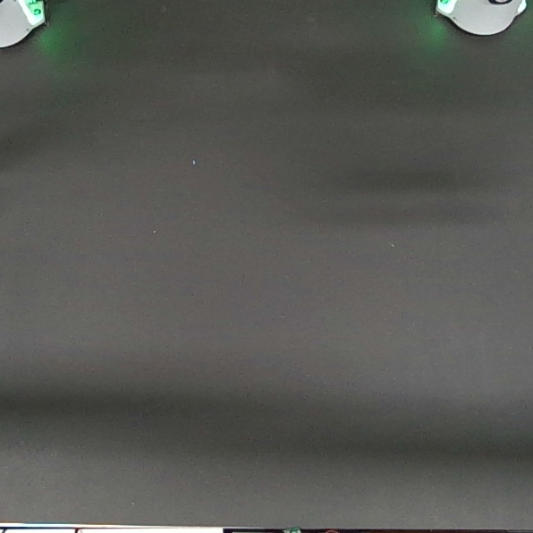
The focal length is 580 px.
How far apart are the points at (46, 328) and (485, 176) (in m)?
0.866
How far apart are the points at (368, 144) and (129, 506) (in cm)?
77.8
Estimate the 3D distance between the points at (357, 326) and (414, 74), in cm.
53.7
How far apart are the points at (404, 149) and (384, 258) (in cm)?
22.7
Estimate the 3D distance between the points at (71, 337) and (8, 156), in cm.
39.7
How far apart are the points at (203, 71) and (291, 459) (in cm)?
76.1
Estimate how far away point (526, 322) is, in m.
1.016
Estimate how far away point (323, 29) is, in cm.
124.0
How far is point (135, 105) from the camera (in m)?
1.204
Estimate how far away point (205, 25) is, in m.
1.256
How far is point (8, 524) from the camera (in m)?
0.943
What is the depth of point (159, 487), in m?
0.953
